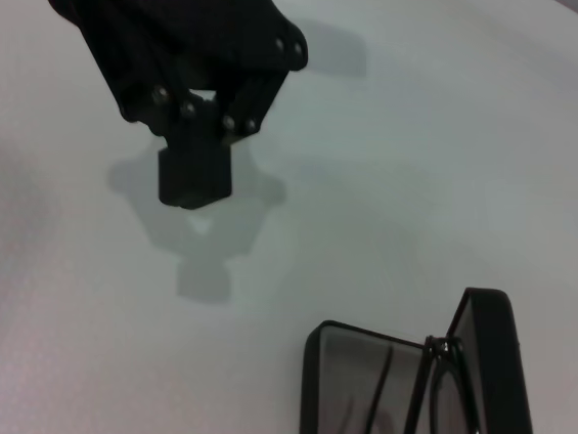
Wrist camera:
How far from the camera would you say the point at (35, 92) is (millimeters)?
328 millimeters
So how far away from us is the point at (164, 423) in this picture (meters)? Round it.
0.27 meters
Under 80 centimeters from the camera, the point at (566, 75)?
yes
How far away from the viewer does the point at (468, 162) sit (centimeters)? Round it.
47 centimeters
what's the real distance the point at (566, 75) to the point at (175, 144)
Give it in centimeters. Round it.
51 centimeters
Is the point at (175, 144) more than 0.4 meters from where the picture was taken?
no
